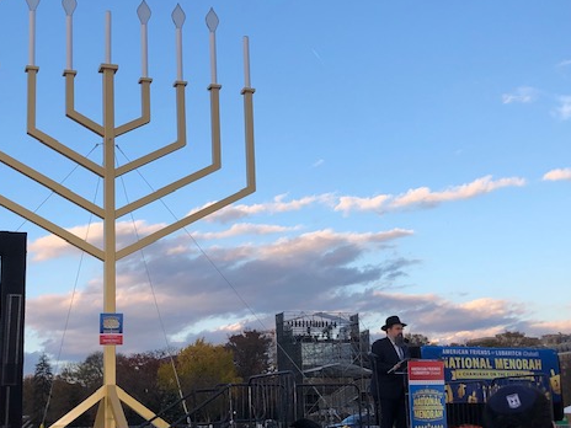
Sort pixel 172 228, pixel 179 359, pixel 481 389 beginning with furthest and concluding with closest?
pixel 179 359, pixel 172 228, pixel 481 389

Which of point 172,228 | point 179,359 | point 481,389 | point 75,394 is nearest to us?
point 481,389

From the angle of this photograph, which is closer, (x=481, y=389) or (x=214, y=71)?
(x=481, y=389)

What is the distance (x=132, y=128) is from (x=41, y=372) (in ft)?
119

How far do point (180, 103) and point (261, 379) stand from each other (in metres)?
3.99

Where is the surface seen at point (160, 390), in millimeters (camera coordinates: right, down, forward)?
(-6414, 9070, 43571)

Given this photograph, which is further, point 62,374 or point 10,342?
point 62,374

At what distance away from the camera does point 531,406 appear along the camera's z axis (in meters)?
2.61

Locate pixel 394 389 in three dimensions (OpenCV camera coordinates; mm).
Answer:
(1021, 1646, 8031)

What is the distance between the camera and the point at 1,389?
34.5ft

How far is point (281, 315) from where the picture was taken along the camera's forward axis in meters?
43.9

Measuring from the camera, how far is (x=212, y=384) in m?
44.8

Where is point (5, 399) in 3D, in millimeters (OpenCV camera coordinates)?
(-3507, 2320, 10559)

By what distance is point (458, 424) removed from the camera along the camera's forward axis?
30.6 ft

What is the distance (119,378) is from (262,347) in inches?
362

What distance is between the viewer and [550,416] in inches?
103

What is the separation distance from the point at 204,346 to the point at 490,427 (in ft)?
158

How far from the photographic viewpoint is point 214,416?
3418 cm

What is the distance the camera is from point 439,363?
7.85 m

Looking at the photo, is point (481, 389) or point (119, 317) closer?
point (481, 389)

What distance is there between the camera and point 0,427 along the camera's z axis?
34.3 ft

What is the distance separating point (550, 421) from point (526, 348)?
803cm

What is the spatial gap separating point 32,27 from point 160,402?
997 inches
